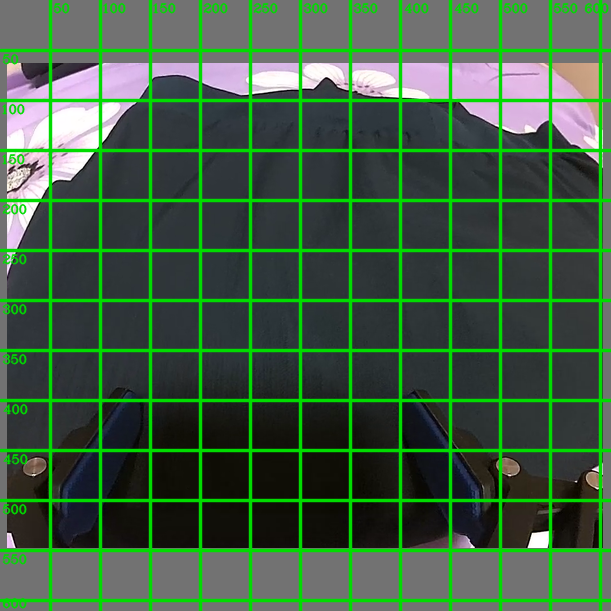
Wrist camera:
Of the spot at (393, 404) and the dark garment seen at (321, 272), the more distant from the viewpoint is the dark garment seen at (321, 272).
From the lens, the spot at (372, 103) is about 27 centimetres away.
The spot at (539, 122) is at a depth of 43 centimetres.
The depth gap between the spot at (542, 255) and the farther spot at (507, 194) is 3 centimetres.
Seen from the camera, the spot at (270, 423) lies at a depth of 11 centimetres.
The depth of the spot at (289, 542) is 10 centimetres.
